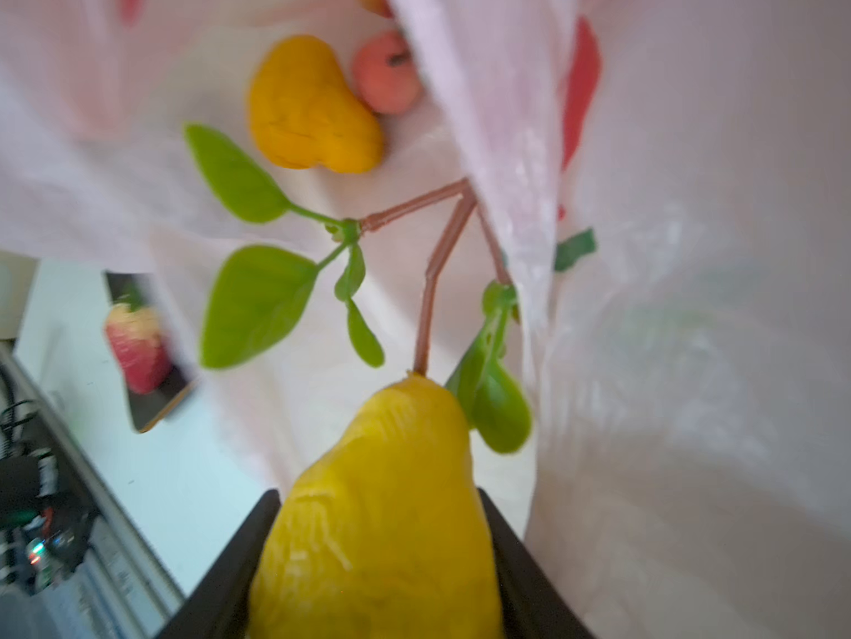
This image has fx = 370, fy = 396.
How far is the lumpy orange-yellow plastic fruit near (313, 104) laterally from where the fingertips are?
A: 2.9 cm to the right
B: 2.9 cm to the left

B

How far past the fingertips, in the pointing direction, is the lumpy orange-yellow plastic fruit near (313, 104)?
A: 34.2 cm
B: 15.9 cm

B

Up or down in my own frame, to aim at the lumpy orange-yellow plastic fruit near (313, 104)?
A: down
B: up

B

